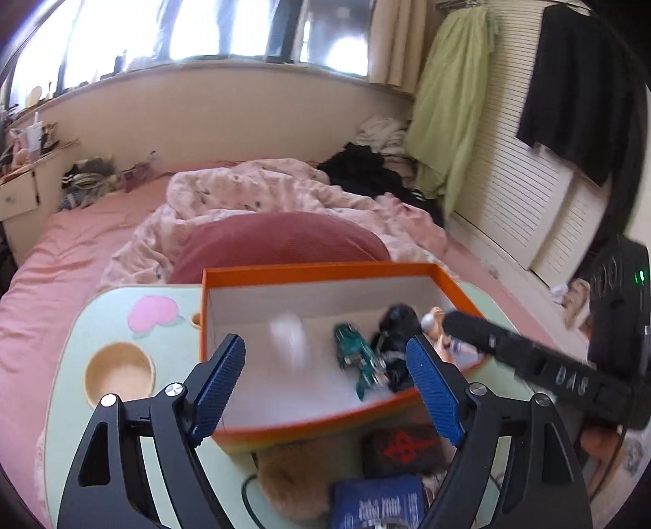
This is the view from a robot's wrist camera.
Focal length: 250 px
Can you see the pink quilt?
Yep
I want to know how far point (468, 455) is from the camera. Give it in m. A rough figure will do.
0.04m
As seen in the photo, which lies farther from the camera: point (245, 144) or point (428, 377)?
Point (245, 144)
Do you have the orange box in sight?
Yep
